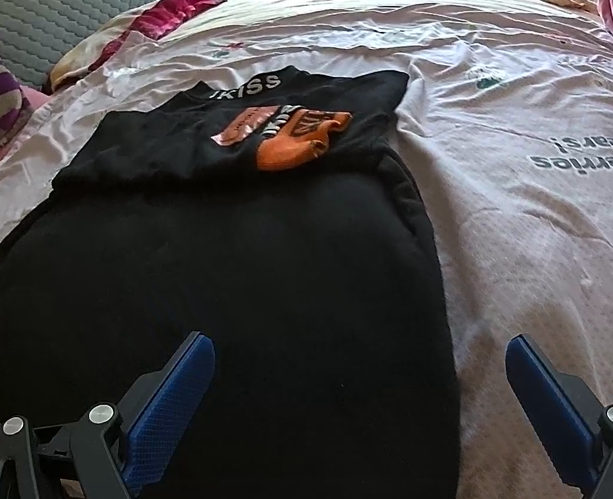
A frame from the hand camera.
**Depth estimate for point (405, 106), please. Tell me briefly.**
The camera sees point (405, 106) at a depth of 0.305 m.

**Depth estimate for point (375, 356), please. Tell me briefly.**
The camera sees point (375, 356) at a depth of 0.158 m.

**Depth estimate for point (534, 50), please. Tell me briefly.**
The camera sees point (534, 50) at a depth of 0.401 m.

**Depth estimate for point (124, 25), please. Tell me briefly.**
The camera sees point (124, 25) at a depth of 0.912 m.

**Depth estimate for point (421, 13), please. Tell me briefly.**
The camera sees point (421, 13) at a depth of 0.550 m.

